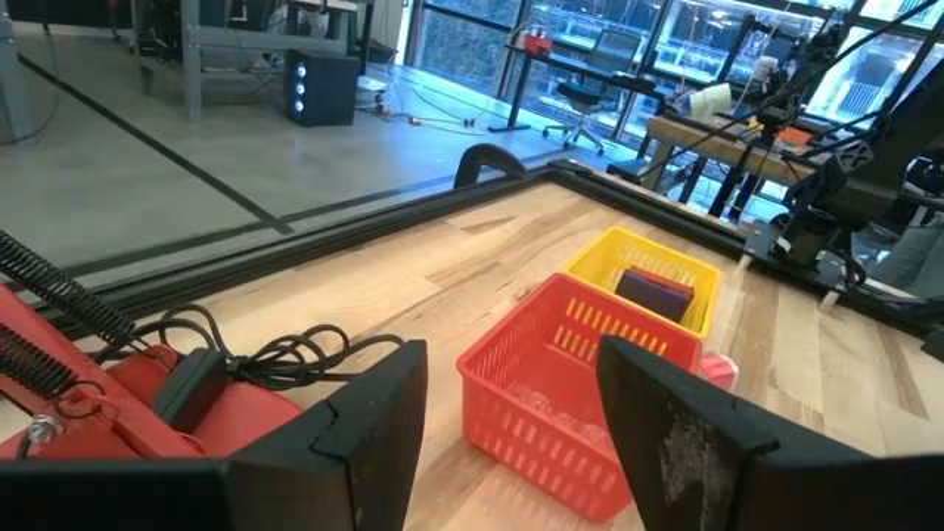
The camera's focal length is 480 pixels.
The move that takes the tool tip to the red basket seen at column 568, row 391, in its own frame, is 56 mm to the right, 142 mm down and 194 mm forward.
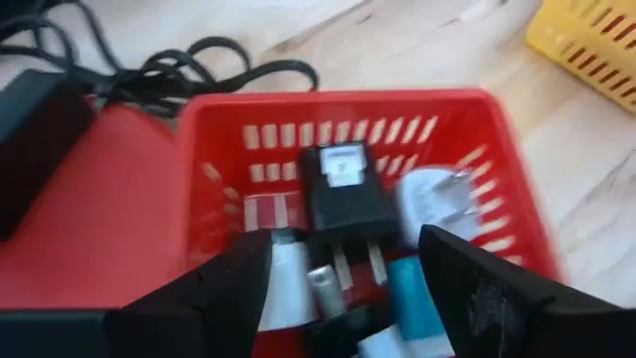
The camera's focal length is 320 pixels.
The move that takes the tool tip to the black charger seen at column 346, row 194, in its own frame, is 1 mm to the left, 12 mm up and 10 mm forward.
